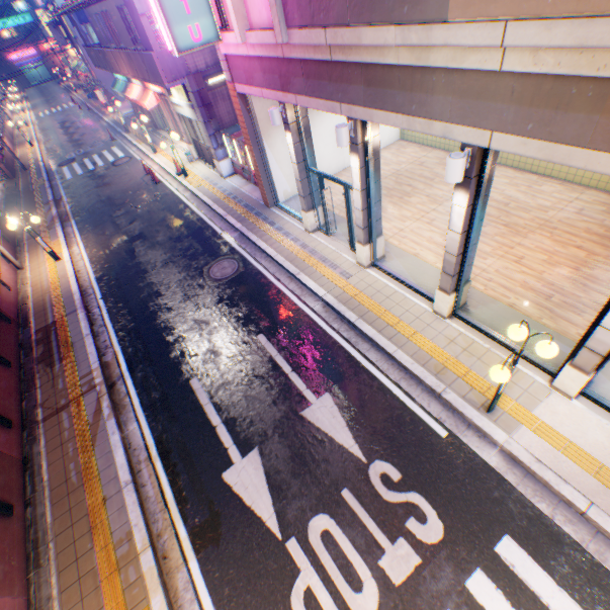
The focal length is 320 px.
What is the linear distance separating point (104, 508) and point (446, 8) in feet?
33.7

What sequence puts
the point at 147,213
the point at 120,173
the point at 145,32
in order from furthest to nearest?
1. the point at 120,173
2. the point at 147,213
3. the point at 145,32

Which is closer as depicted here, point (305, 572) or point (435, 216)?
point (305, 572)

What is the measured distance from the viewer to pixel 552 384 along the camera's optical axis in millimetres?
6496

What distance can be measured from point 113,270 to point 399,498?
12818mm

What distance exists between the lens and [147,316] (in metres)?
10.7

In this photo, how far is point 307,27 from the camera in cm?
642

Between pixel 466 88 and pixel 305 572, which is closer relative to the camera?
pixel 466 88

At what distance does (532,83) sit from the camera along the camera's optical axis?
4.16 metres

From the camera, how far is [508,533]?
5.31 metres

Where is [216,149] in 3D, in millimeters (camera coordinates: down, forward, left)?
(-7462, 15566, 4225)

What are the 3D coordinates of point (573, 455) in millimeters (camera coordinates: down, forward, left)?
(2659, 5705, -4721)

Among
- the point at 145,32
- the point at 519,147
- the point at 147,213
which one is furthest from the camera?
the point at 147,213

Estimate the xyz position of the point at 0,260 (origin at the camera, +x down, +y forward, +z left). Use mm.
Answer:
(-1727, 12566, 11864)

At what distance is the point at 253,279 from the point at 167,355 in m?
3.62

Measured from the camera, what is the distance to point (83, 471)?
23.6 feet

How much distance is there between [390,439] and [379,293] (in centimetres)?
400

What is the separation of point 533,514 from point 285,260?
8.77 m

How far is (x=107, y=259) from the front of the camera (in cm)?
1373

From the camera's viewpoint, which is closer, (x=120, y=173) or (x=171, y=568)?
(x=171, y=568)

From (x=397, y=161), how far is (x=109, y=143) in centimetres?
2395

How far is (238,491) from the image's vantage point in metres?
6.53

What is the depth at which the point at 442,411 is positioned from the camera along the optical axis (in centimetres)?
684
